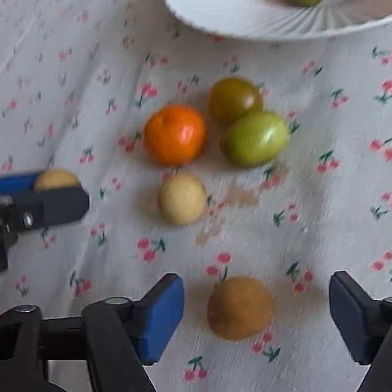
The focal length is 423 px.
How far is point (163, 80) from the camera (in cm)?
27.2
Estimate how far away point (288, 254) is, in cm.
19.0
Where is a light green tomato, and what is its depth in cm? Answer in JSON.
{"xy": [255, 139], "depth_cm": 20.8}
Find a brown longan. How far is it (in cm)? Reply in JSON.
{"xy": [238, 307], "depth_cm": 15.4}
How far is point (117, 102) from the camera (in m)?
0.28
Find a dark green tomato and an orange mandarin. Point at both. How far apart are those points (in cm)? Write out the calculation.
Dark green tomato: pixel (235, 99), depth ≈ 22.3 cm
Orange mandarin: pixel (175, 134), depth ≈ 22.1 cm
Difference across the image ≈ 3.7 cm
Depth difference = 22.3 - 22.1 = 0.2 cm
Distance = √(difference across the image² + depth difference²) = √(3.7² + 0.2²) = 3.7 cm
